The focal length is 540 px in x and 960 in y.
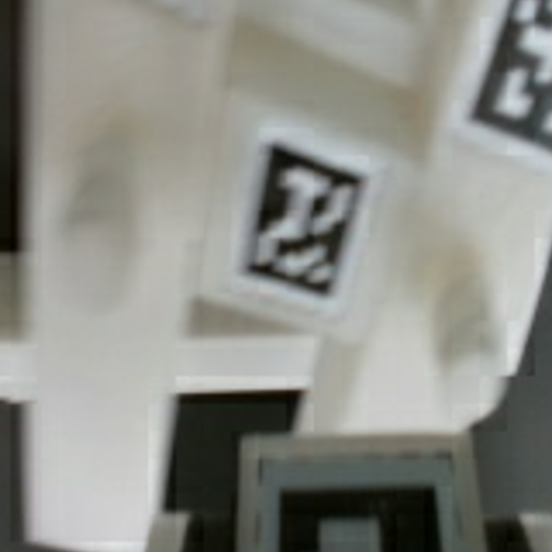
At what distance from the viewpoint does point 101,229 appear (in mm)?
89

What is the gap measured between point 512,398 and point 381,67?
0.219m

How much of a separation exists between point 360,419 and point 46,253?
71 millimetres

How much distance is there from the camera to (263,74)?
9.7 cm

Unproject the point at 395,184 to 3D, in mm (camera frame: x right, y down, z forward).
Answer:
(23, -10, 103)

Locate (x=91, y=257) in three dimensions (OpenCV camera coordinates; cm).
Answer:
(-3.0, -0.2, 9.1)

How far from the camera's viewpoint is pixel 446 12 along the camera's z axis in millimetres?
98

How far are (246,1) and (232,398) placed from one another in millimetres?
199

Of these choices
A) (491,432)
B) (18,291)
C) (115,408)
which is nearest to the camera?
(115,408)

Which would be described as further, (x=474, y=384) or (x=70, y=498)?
(x=70, y=498)

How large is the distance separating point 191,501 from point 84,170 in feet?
0.789

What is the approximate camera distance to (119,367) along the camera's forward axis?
121mm

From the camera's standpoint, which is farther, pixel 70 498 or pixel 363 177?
pixel 70 498

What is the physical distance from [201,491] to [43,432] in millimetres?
194

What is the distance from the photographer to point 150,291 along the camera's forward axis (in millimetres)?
112

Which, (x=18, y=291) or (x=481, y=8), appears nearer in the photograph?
(x=481, y=8)

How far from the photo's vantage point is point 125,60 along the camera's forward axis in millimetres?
93

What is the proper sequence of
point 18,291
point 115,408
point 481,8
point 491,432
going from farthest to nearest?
point 491,432 → point 18,291 → point 115,408 → point 481,8

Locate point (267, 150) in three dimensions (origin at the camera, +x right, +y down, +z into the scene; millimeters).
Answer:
(-2, -13, 100)

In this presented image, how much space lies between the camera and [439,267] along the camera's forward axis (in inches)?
4.35

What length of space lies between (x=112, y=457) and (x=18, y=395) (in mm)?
134

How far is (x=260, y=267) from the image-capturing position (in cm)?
11.1

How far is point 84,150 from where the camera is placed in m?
0.100
